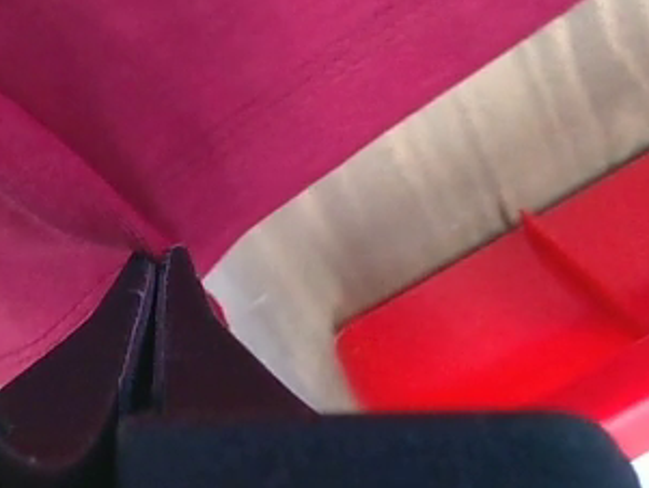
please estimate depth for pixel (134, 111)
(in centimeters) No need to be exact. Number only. 18
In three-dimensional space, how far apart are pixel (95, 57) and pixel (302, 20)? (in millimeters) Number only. 46
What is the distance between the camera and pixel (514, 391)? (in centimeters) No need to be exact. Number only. 19
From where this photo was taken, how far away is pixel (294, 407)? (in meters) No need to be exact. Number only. 0.09
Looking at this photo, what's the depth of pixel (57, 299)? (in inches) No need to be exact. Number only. 8
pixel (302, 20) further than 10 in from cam no
